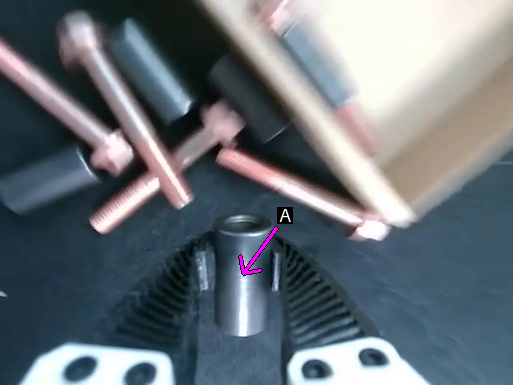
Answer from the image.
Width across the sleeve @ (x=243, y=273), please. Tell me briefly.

Around 0.8 in, I'd say.

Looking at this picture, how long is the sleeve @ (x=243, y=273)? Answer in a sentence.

I make the sleeve @ (x=243, y=273) about 1.6 in.

